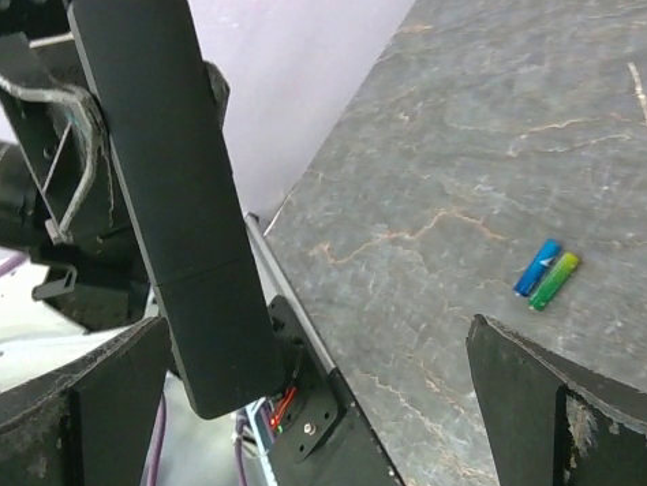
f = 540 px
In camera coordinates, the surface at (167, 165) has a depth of 18 cm.
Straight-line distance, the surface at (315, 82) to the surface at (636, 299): 52 cm.
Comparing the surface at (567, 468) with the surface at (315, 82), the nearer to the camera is the surface at (567, 468).
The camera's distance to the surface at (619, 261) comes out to 33 cm.
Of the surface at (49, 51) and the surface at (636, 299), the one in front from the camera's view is the surface at (49, 51).
